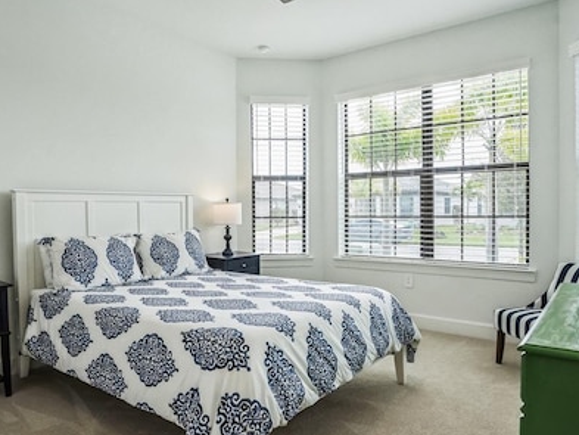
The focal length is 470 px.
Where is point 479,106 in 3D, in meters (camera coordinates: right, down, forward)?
(1.74, -1.02, 4.47)

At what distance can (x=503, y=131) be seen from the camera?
4.34 m

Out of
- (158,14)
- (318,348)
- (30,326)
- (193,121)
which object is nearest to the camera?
(318,348)

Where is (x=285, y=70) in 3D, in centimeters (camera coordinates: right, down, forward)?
(-6, -167, 532)

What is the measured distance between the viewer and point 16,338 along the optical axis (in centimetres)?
327

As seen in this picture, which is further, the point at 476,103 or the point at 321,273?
the point at 321,273

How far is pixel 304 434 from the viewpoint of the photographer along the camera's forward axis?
8.36ft

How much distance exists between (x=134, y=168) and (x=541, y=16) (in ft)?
12.2

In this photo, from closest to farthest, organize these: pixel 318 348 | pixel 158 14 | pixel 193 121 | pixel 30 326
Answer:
pixel 318 348
pixel 30 326
pixel 158 14
pixel 193 121

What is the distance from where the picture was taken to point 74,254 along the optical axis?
3178 mm

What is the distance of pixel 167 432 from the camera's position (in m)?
2.51

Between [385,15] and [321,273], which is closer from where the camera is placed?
[385,15]

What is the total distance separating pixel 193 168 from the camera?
4744mm

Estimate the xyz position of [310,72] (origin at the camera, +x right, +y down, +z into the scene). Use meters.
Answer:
(0.22, -1.65, 5.37)

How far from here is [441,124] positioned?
4.67 meters

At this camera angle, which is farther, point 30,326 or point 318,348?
point 30,326

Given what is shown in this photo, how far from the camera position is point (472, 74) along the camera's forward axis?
444cm

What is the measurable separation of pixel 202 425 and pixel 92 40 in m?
3.26

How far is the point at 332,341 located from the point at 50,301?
1849 mm

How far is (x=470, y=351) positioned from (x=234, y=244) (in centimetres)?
255

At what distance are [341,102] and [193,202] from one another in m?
1.98

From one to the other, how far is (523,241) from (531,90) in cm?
129

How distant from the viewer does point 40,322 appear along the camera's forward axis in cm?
301
